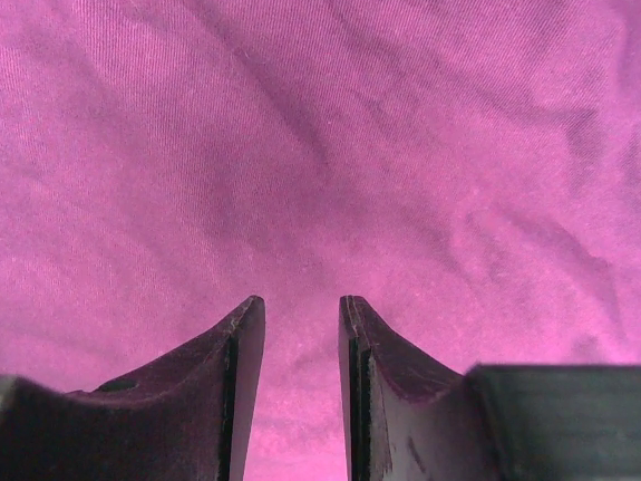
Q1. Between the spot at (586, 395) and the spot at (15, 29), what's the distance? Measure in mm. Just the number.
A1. 157

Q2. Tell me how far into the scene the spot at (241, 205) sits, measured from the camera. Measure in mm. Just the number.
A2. 156

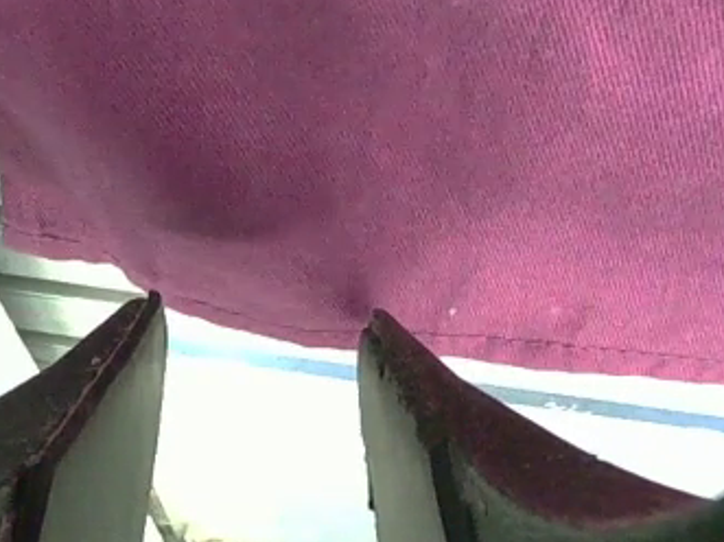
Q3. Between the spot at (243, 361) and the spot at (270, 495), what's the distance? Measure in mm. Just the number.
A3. 111

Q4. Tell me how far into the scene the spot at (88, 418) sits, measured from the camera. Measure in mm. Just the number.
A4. 90

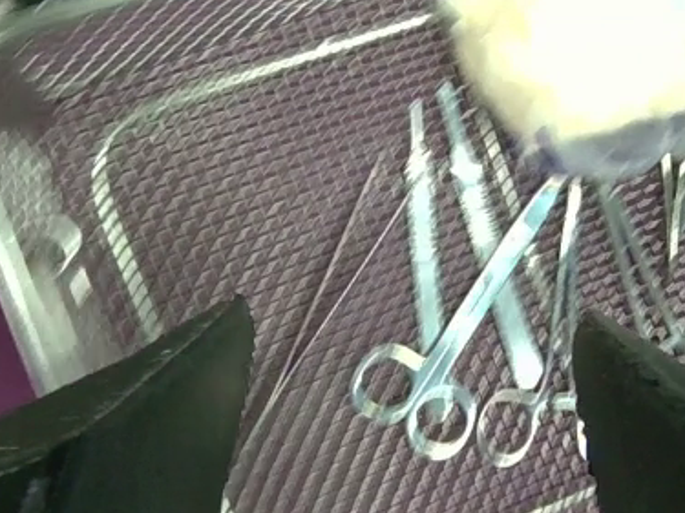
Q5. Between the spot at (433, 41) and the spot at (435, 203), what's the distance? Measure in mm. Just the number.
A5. 66

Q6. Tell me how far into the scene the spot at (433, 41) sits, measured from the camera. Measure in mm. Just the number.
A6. 285

